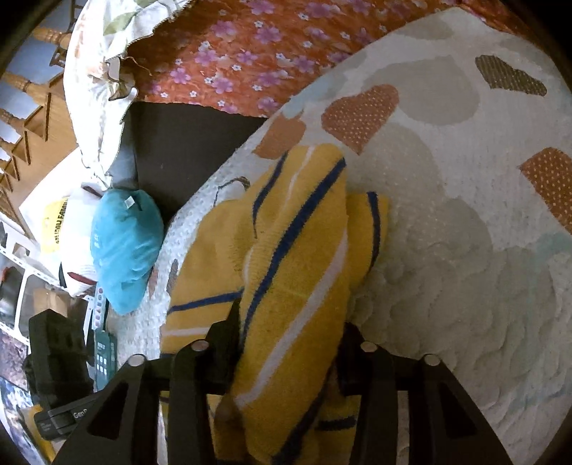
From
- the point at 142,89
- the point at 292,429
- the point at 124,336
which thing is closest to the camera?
the point at 292,429

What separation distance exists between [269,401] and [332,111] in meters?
0.26

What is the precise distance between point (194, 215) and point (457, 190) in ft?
1.34

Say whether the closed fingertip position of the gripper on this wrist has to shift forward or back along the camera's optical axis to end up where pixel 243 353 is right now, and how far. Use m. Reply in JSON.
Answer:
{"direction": "back", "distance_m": 0.049}

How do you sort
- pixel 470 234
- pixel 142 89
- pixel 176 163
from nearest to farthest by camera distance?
pixel 470 234
pixel 142 89
pixel 176 163

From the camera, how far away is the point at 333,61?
23.6 cm

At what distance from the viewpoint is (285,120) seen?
27.7 centimetres

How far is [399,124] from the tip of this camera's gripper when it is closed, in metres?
0.17

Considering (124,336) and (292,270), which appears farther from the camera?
(124,336)

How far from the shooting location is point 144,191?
19.72 inches

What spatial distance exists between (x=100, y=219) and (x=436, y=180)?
0.65 meters

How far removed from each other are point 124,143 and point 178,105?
0.19 metres

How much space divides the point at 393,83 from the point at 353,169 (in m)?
0.11

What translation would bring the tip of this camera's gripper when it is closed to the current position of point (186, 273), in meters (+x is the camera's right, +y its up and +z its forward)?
(-0.089, 0.012, 0.059)

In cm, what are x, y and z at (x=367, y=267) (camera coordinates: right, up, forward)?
(4.7, -1.2, 11.6)

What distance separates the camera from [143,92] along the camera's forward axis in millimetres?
258

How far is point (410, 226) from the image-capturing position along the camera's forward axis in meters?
0.12

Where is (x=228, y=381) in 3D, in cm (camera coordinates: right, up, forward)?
(-2.0, -4.9, 6.7)

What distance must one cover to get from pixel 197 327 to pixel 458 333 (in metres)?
0.17

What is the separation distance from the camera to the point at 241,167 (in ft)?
1.03

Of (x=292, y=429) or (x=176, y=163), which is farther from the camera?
(x=176, y=163)

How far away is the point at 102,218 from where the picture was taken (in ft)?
1.39

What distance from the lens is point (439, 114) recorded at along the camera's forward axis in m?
0.12

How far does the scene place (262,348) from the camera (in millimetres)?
76

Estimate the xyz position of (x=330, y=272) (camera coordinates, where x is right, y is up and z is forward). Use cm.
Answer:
(1.9, -1.0, 8.4)

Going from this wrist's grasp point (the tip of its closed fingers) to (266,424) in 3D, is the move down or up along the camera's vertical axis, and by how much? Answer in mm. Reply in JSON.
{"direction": "down", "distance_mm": 30}
